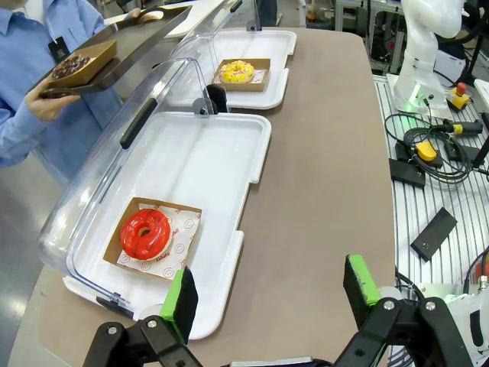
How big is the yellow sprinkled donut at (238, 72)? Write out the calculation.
True size ≈ 9.0 cm
Opposite edges: (220, 71), (254, 71)
Apparent size = 254 - 220 = 34 px
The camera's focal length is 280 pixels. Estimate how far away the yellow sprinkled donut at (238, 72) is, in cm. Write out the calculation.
Depth = focal length · true size / apparent size = 280 · 9.0 / 34 = 74.1 cm
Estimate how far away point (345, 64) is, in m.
0.74
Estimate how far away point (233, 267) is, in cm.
39.8
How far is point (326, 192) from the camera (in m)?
0.49
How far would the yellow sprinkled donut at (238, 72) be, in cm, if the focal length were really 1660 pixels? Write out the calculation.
Depth = focal length · true size / apparent size = 1660 · 9.0 / 34 = 439.4 cm
